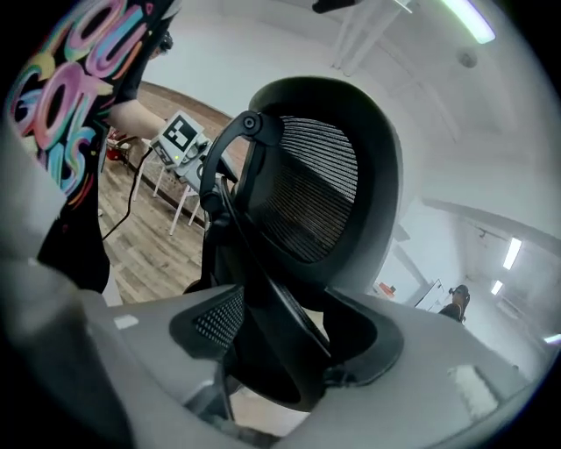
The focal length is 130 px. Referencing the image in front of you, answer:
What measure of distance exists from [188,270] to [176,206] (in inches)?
39.08

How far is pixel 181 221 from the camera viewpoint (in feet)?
4.61

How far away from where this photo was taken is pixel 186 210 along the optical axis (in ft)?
5.02

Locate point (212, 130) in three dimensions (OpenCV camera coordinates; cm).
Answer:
(-82.9, -110.1, 127.5)

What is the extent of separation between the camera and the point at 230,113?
119.1 cm

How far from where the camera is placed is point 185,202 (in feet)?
4.93

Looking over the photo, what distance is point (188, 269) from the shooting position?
1011 millimetres

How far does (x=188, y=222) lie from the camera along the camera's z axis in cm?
148.0

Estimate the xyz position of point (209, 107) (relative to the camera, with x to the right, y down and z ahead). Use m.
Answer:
(-0.888, -1.399, 1.175)

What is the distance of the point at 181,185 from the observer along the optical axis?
144.0 centimetres

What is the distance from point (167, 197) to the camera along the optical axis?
1.46 meters

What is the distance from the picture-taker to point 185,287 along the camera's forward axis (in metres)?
0.86

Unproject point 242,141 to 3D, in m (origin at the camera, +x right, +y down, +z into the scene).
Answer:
(-0.459, -0.931, 1.343)
